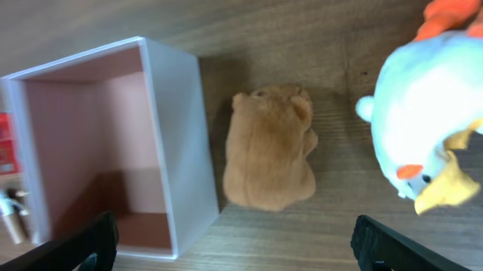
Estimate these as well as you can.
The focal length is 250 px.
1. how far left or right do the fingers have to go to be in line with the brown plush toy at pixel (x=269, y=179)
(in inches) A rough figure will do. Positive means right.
+1
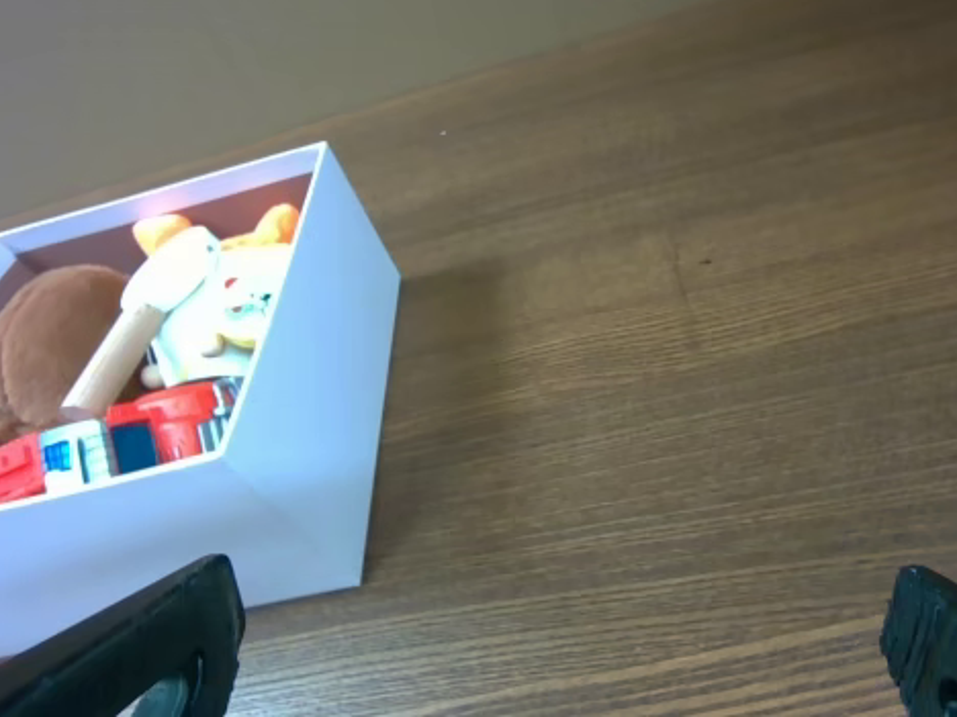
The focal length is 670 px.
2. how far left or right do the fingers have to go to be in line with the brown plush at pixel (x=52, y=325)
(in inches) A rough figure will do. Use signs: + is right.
-9
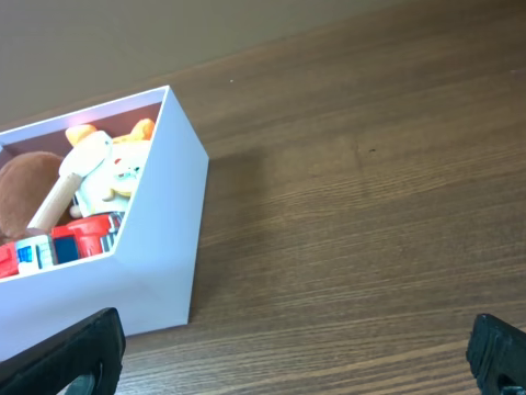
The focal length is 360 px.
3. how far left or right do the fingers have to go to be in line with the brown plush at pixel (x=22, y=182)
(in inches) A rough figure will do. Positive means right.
-9
